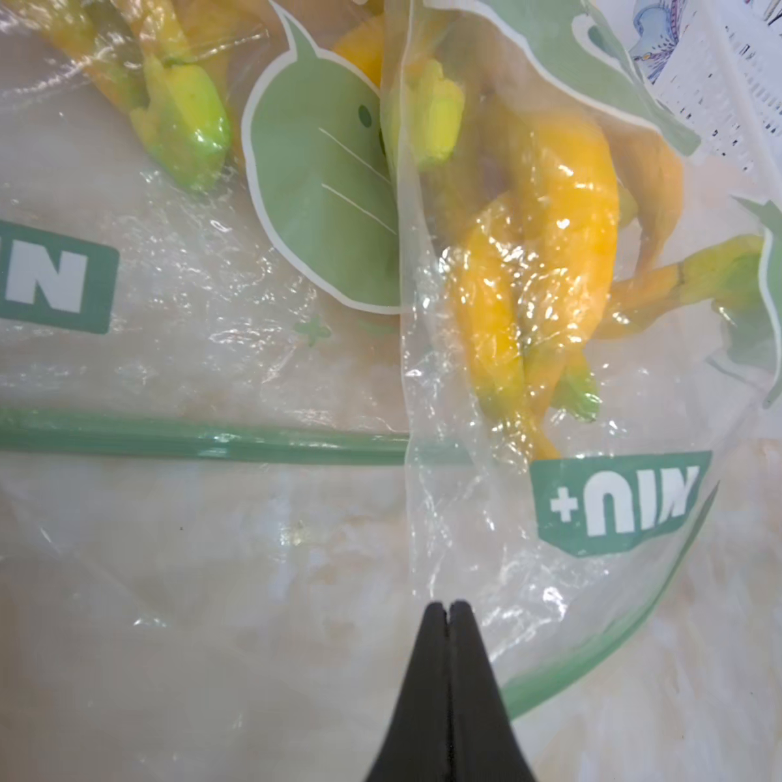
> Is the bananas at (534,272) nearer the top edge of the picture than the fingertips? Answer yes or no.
Yes.
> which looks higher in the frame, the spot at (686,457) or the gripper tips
The spot at (686,457) is higher in the frame.
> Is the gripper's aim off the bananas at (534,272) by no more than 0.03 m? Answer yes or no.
No
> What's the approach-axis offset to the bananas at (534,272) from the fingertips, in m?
The gripper's remaining advance to be level with the bananas at (534,272) is 0.09 m.
